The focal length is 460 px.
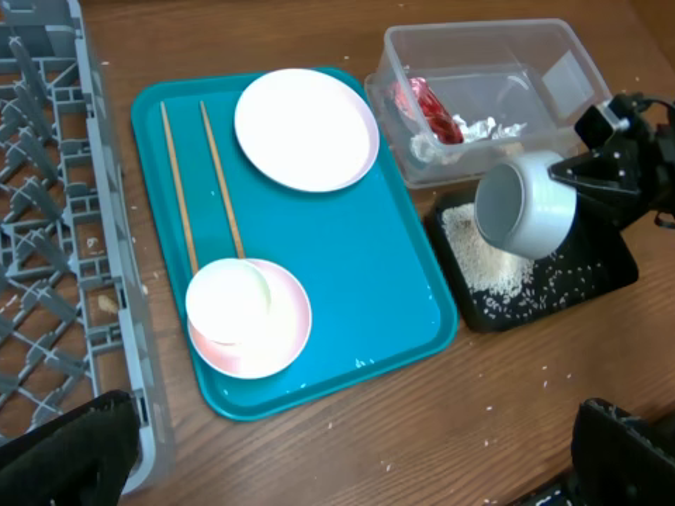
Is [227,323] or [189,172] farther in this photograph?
[189,172]

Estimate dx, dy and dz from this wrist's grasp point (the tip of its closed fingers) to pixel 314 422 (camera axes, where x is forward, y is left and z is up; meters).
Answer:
(0.385, 0.027, -0.144)

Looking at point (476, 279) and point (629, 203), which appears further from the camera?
point (476, 279)

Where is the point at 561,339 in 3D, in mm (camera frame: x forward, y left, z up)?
(589, -296, -114)

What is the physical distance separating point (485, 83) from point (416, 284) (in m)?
0.374

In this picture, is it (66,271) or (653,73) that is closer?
(66,271)

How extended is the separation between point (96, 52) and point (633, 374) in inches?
32.07

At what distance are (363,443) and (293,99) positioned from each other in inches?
17.15

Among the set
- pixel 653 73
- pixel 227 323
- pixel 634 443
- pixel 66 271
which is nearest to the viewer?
pixel 634 443

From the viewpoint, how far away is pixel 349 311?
53.2 centimetres

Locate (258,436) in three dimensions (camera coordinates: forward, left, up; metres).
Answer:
(0.463, 0.080, -0.185)

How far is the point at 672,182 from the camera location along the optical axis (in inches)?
15.56

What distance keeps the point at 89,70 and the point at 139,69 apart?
0.143 m

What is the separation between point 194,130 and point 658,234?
71.1 cm

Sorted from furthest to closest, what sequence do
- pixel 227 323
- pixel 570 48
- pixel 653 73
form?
1. pixel 653 73
2. pixel 570 48
3. pixel 227 323

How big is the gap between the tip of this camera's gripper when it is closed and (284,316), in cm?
37.7

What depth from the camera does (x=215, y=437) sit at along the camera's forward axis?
45.4 centimetres

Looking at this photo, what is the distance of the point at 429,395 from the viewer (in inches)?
20.47

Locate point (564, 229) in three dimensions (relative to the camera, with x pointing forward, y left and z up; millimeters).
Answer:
(435, -221, 23)

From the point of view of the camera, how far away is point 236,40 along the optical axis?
2.101ft

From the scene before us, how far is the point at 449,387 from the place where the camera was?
20.83 inches

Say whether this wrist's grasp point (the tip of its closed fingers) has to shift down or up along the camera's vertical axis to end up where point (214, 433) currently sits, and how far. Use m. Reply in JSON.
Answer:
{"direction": "down", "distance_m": 0.145}

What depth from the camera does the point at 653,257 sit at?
68.1cm

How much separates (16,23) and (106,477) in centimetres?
57.8

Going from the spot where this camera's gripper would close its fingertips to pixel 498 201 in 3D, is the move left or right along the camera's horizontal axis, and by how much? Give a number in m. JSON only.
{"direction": "right", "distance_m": 0.165}

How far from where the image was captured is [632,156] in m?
0.419

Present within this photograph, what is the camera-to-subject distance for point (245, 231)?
0.536 m
